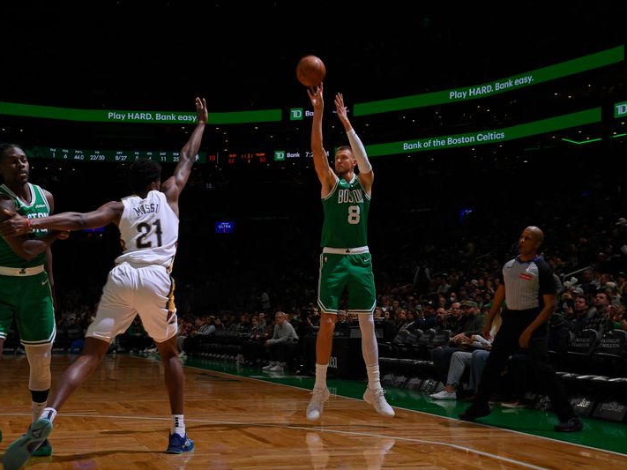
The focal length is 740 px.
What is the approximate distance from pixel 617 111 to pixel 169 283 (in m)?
19.1

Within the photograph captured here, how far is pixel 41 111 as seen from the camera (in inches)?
1117

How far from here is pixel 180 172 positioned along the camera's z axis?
16.3 ft

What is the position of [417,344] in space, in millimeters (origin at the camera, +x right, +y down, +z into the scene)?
(1459, 1533, 10429)

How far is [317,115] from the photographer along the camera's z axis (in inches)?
231

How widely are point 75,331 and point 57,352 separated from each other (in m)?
0.73

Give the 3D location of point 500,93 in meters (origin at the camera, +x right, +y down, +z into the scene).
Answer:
(5.81, -4.38, 23.12)

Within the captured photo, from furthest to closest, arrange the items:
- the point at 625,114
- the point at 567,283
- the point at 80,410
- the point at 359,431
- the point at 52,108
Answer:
1. the point at 52,108
2. the point at 625,114
3. the point at 567,283
4. the point at 80,410
5. the point at 359,431

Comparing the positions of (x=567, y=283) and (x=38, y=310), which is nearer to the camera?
(x=38, y=310)

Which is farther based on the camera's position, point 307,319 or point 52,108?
point 52,108

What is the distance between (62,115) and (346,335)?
21025mm

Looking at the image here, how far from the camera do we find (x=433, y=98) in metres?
24.8

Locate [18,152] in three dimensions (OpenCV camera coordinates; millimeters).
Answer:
(-1827, -514, 4618)

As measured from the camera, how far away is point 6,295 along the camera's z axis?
4.49 meters

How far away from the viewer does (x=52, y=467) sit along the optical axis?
13.4ft

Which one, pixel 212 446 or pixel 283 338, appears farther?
pixel 283 338

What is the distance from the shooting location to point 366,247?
6.36 metres

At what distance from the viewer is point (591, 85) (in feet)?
75.3

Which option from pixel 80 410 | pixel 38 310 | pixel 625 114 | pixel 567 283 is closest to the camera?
pixel 38 310

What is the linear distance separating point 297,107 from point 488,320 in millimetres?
22535

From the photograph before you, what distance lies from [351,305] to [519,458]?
199 cm

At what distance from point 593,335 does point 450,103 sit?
1757 centimetres

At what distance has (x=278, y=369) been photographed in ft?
45.0
